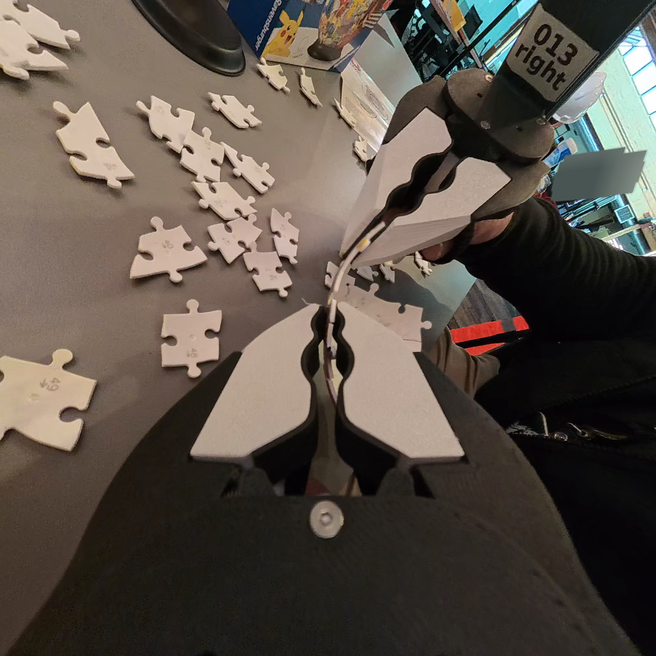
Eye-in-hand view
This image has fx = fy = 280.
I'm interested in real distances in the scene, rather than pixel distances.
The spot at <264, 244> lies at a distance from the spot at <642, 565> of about 32.2cm.
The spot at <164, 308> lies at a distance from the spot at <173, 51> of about 20.3cm.
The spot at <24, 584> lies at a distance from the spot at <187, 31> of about 31.5cm.
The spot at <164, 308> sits 13.8cm from the camera.
